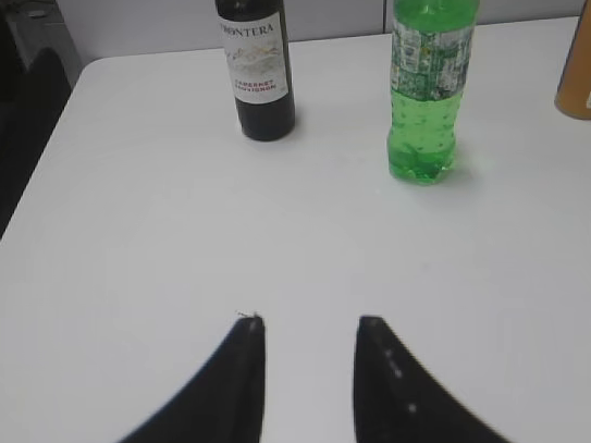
The scene depth at the dark bottle at x=257, y=58 is 47.8 cm.
The scene depth at the sprite at x=428, y=78 is 40.3 cm.
The scene depth at point x=164, y=274 is 44.4 cm.
The scene depth at point x=476, y=233 is 45.3 cm.
The scene depth at point x=501, y=256 is 43.6 cm.
